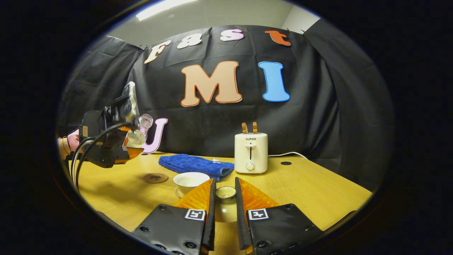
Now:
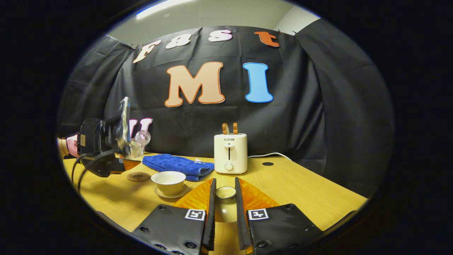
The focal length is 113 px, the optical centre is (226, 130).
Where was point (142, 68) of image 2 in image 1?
[155, 69]
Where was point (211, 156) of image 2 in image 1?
[230, 155]
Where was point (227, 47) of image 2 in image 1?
[240, 46]
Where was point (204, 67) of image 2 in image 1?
[219, 67]
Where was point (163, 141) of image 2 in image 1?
[180, 141]
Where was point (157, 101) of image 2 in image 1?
[172, 101]
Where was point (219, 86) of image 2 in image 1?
[235, 85]
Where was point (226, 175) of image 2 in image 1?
[247, 175]
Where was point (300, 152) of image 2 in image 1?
[317, 151]
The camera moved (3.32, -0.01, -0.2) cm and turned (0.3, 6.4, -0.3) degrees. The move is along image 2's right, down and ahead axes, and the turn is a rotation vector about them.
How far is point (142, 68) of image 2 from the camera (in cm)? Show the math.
In image 1: (155, 69)
Lens distortion: too large to triangulate
Depth by eye: about 66.1 cm
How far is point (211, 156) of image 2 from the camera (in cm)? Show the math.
In image 1: (230, 155)
Lens distortion: small
Corrected for the turn = (230, 155) rotated by (-0.3, -6.4, 0.3) degrees = (217, 156)
Shift in x = 217 - 211 = 6 px, too small to triangulate
Depth by eye: about 72.5 cm
